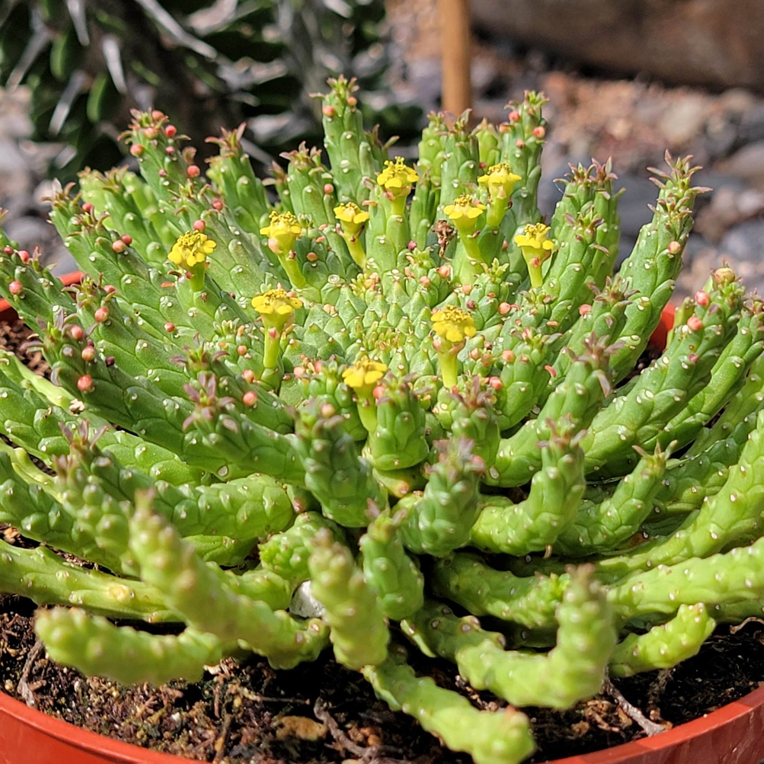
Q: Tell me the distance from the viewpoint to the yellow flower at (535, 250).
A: ~0.310 meters
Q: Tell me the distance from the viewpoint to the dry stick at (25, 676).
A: ~0.294 meters
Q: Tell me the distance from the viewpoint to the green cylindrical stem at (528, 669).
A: ~0.248 meters
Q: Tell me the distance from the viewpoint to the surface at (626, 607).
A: ~0.271 meters
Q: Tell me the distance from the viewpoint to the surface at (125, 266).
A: ~0.320 meters
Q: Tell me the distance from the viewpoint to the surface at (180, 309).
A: ~0.314 meters
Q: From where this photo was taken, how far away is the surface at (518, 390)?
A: ~0.285 meters
